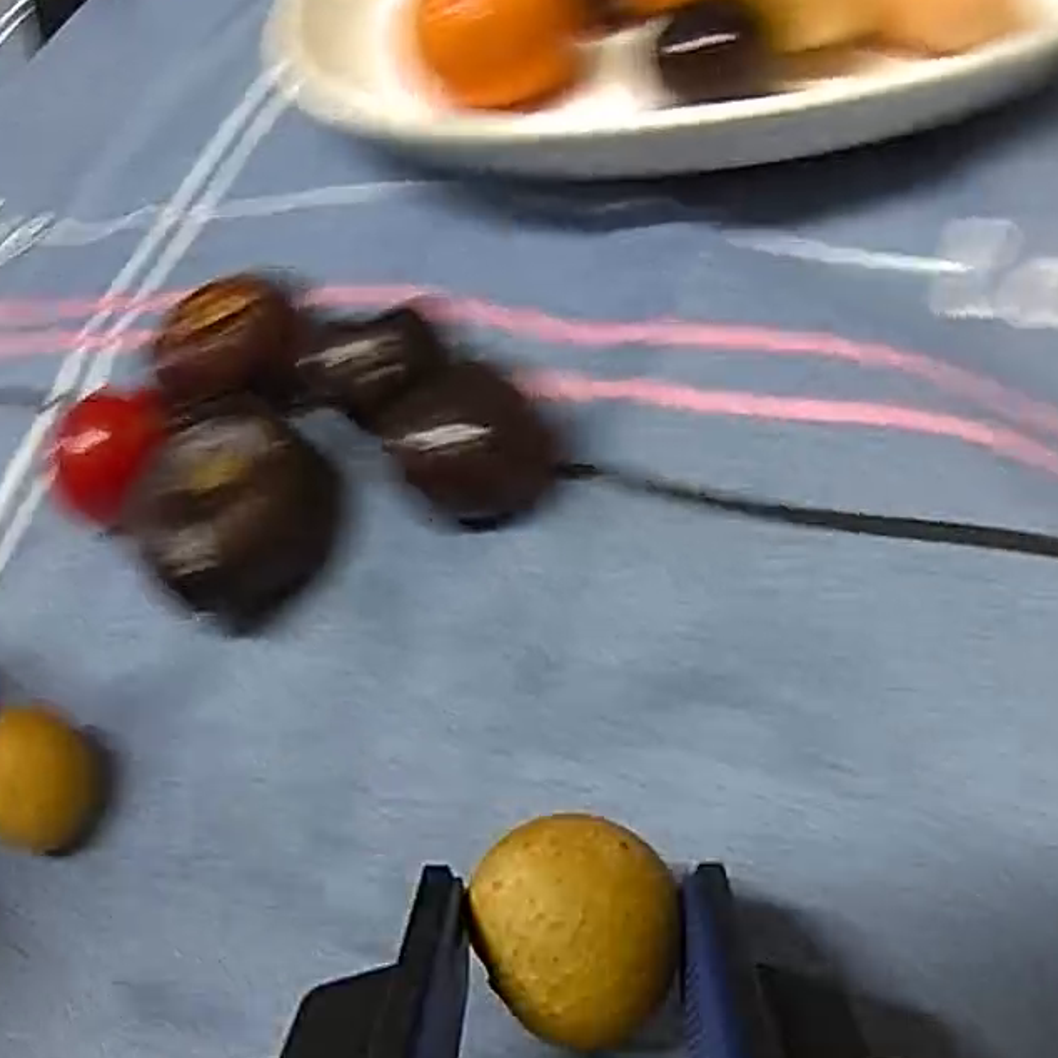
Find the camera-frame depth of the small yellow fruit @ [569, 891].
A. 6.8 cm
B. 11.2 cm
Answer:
B.
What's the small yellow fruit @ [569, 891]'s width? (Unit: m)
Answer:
0.027 m
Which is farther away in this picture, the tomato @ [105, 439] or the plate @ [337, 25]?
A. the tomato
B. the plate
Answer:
B.
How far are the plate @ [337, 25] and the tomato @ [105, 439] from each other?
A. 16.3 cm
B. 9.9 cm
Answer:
A.
